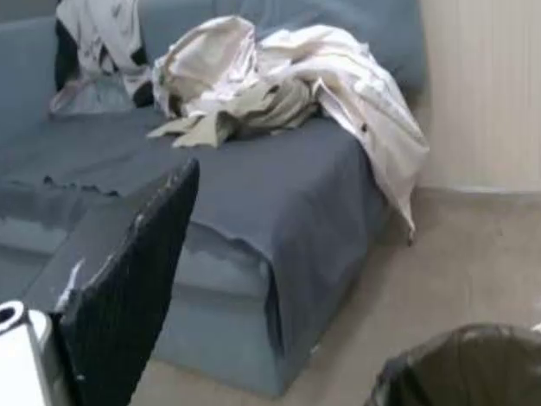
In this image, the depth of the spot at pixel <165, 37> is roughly 1.429 meters.
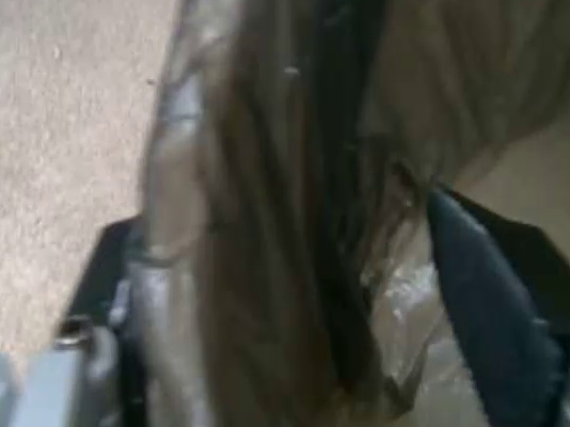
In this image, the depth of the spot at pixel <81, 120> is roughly 0.340 meters.
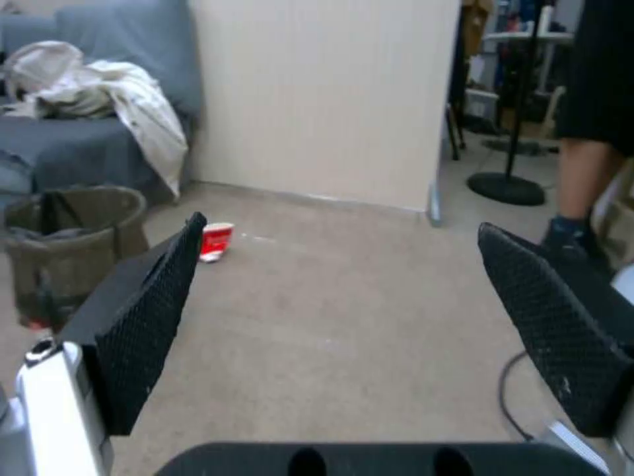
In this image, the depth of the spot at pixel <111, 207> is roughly 0.730 meters.
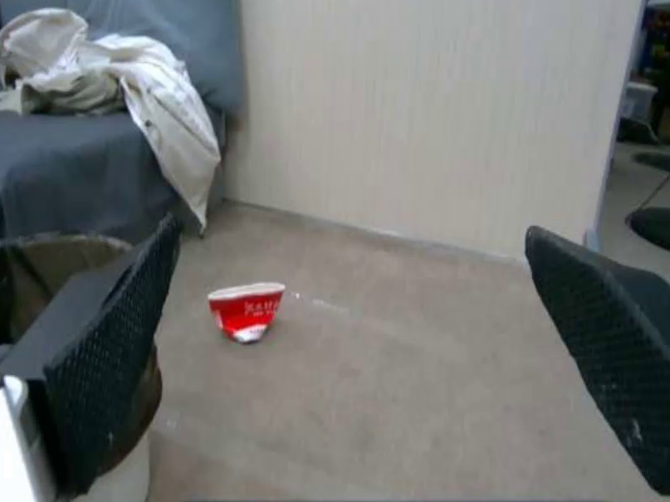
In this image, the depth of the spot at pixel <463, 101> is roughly 1.170 meters.
